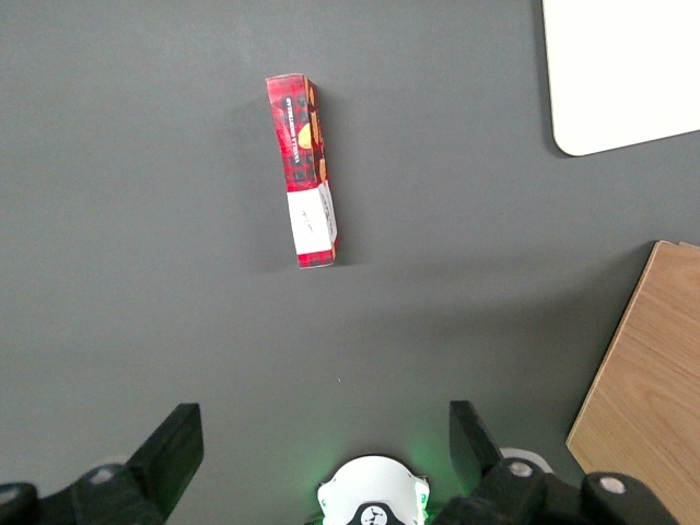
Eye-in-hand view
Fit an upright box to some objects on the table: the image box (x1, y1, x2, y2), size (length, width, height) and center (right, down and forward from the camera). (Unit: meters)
- red plaid box: [267, 74, 337, 268]; [0.211, 0.049, 0.102]; [-0.051, -0.111, 0.525] m

